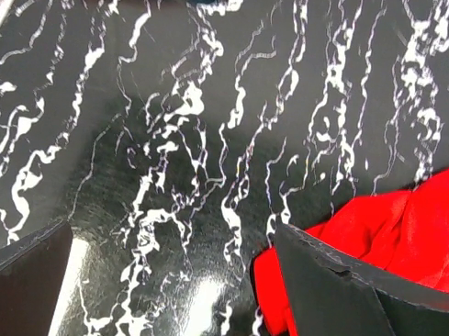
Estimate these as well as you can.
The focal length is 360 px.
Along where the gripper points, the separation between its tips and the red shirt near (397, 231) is 134 millimetres.
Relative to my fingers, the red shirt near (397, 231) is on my right.
